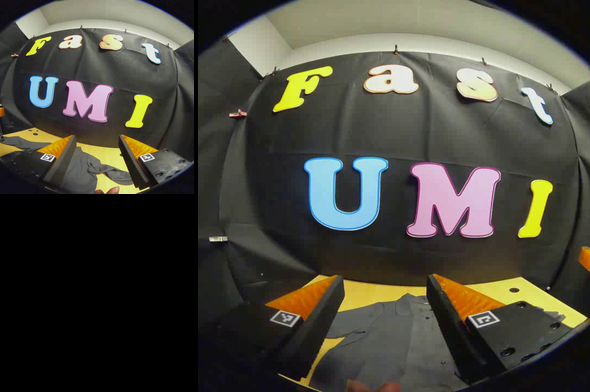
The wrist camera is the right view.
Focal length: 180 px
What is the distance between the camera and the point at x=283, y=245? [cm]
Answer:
I'd estimate 69.3 centimeters.
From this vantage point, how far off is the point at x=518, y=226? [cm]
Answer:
That's 59.8 centimeters.
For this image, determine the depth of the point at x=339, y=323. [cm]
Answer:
Around 39.5 centimeters.
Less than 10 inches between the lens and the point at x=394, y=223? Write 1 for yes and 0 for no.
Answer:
0
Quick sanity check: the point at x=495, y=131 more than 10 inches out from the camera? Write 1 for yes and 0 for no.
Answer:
1
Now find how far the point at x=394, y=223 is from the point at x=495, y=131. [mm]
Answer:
The distance is about 596 millimeters.
